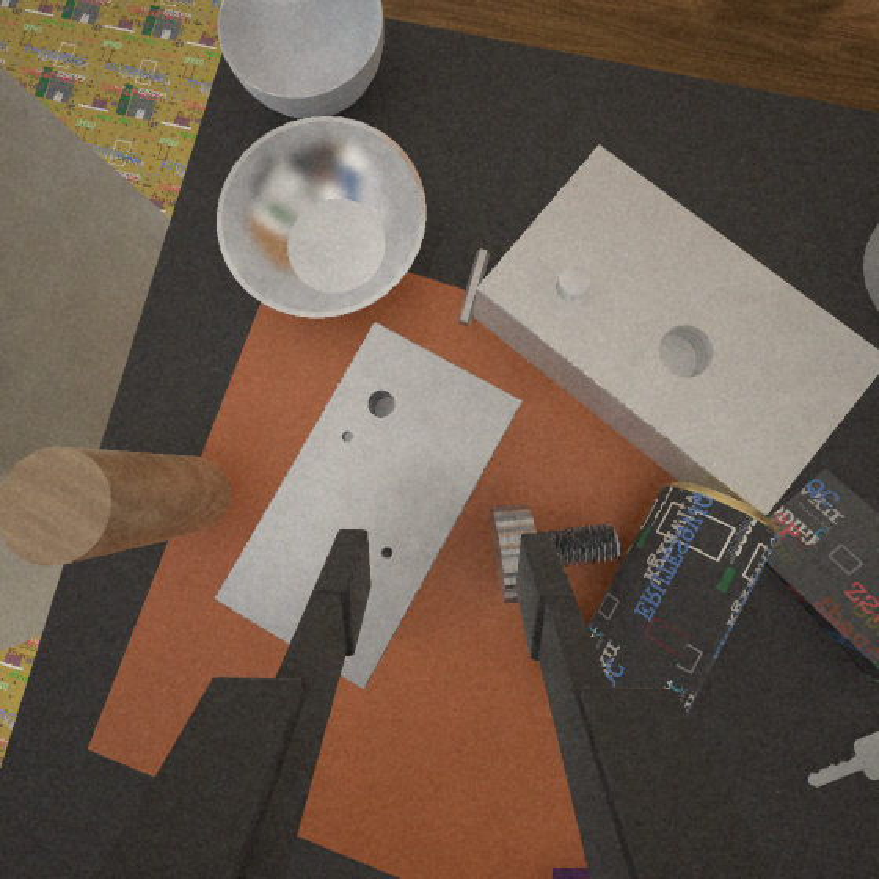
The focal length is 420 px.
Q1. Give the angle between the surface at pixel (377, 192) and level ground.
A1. Roughly 42 degrees

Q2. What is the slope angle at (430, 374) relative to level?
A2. Roughly 0 degrees

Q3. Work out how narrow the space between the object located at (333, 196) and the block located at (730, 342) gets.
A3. Roughly 37 mm

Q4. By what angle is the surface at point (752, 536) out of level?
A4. Roughly 9 degrees

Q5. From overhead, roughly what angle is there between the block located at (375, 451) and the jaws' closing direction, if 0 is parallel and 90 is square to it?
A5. Roughly 62 degrees

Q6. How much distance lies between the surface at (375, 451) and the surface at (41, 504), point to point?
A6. Roughly 131 mm

